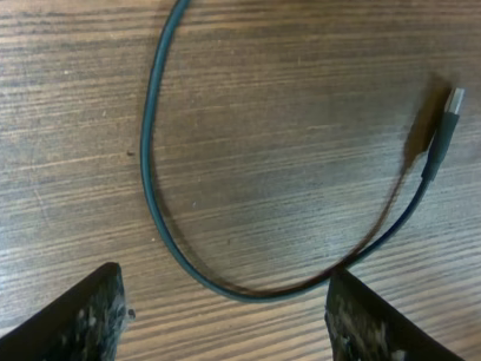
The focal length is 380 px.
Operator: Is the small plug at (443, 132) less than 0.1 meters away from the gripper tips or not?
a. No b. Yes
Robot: a. No
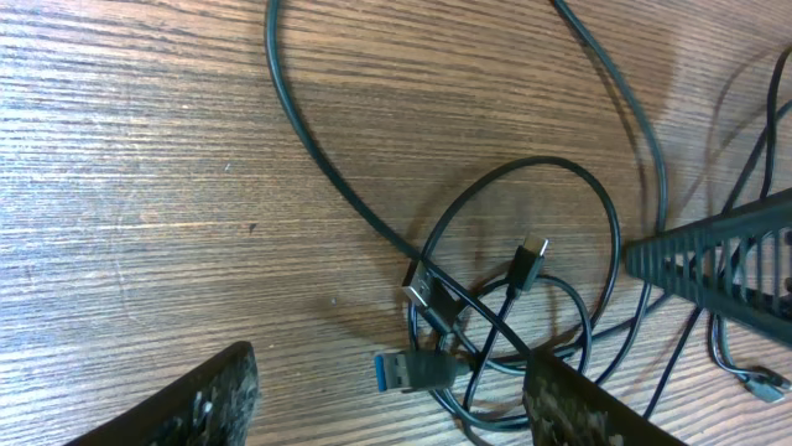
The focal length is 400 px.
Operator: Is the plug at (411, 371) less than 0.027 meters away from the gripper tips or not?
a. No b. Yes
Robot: a. No
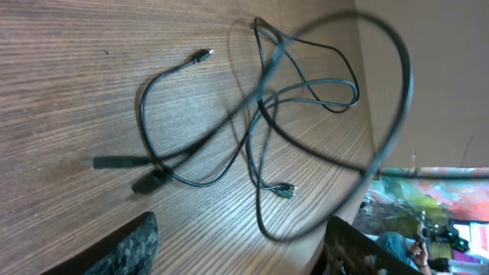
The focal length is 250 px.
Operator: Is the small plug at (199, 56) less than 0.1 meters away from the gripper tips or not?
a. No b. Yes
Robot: a. No
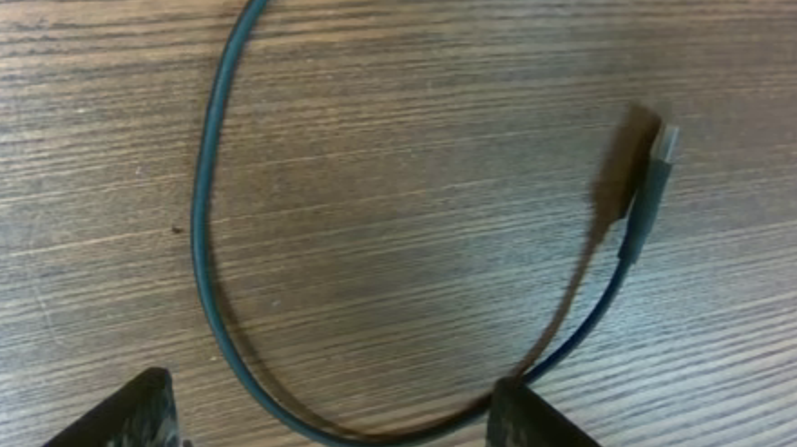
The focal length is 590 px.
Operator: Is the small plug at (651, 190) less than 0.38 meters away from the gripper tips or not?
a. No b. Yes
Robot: b. Yes
